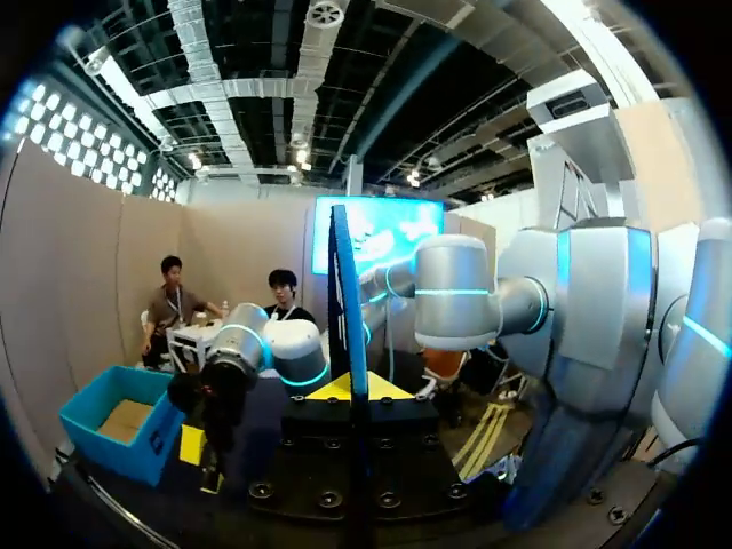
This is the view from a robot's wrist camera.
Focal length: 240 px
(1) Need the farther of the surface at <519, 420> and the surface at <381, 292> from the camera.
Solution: the surface at <519, 420>
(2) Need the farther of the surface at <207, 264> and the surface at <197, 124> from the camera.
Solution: the surface at <197, 124>
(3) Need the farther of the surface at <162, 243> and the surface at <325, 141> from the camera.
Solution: the surface at <325, 141>
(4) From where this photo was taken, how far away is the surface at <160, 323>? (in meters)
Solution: 1.61 m
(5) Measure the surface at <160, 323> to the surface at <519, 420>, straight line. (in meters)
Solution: 3.34 m
